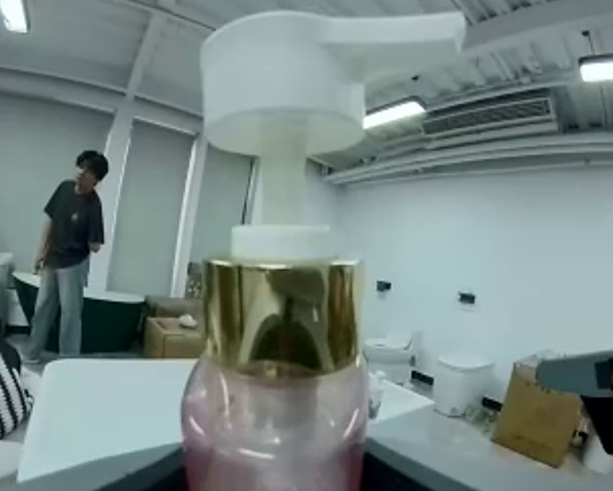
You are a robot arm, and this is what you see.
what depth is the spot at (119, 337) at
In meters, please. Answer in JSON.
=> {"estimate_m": 2.59}
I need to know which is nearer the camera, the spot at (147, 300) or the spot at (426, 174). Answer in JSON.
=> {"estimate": "spot at (147, 300)"}
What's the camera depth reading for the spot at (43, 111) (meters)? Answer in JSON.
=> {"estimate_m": 2.64}
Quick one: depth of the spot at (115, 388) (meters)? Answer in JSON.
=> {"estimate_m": 0.90}
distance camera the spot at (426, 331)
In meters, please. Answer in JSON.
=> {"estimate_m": 3.50}
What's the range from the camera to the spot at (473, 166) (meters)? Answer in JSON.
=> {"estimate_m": 3.40}
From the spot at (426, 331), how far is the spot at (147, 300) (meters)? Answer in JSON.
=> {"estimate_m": 3.18}
